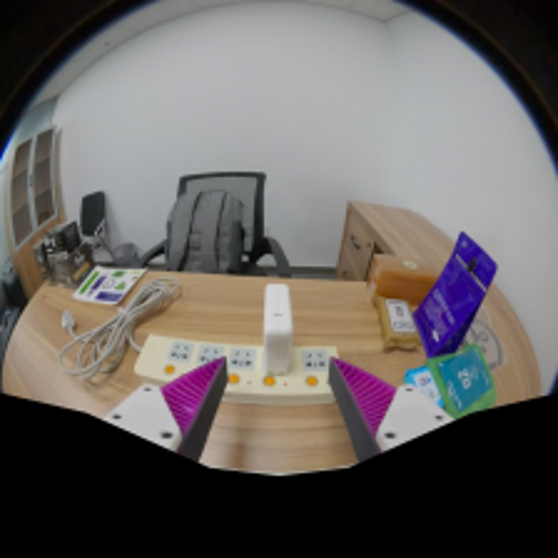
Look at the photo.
camera range to the table at (275, 439) ... 20 cm
larger camera distance the point at (424, 367) or the white charger at (277, 315) ... The point at (424, 367)
extra depth of the point at (255, 120) over the power strip at (237, 362) ... 86 cm
Euclidean distance the power strip at (237, 362) to the white charger at (277, 315) ... 9 cm
